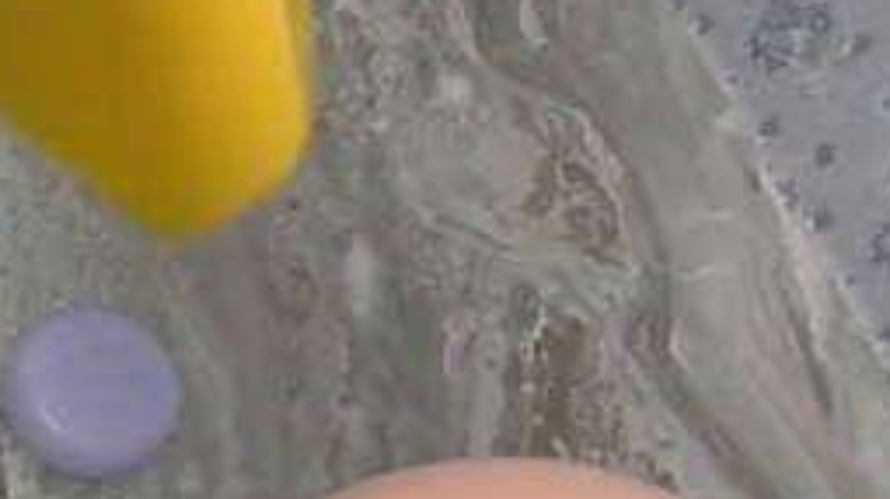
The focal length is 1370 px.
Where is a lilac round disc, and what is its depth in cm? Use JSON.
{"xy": [95, 396], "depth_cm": 37.6}
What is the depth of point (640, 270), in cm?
55.7
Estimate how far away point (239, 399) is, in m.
0.422
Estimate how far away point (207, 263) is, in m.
0.440
